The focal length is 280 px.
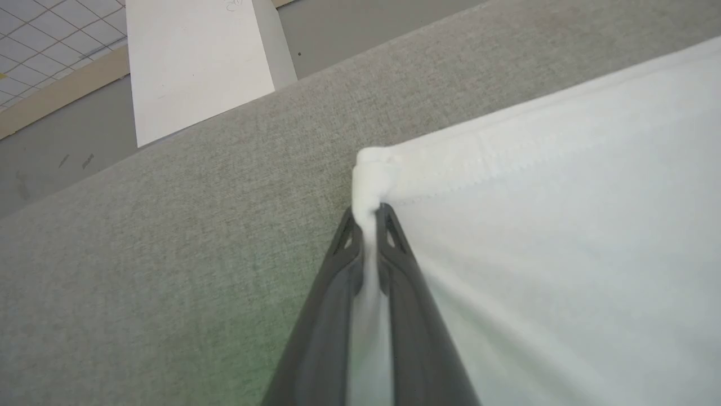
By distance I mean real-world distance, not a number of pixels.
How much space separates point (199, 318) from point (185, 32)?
47.2cm

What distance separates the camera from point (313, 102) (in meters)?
0.121

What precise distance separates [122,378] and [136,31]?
0.540 meters

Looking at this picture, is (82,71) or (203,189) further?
(82,71)

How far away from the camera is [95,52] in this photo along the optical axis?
559mm

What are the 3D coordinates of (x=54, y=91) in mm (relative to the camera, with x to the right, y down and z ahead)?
(-706, -238, 607)

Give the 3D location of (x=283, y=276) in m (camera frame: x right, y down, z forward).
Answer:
(-0.027, 0.030, 0.099)

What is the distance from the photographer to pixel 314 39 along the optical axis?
54.7 cm

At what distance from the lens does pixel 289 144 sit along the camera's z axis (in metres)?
0.115

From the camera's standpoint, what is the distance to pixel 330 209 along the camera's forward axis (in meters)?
0.103

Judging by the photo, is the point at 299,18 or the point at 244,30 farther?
the point at 299,18

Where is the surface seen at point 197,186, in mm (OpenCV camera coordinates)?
(-68, -3, 117)

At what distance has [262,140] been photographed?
118 mm

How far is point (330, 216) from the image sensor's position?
0.337 ft

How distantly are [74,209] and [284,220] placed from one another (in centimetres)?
11.3

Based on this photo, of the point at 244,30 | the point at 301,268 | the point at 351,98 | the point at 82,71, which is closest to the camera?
the point at 301,268

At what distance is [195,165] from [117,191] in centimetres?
4.3

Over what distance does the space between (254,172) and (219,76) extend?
350 millimetres

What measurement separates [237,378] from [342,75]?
4.94 inches

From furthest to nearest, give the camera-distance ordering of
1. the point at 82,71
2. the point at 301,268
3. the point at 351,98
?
1. the point at 82,71
2. the point at 351,98
3. the point at 301,268

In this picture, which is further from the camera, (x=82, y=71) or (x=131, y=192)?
(x=82, y=71)

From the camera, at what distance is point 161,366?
0.101m

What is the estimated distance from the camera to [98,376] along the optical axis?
10.6 cm
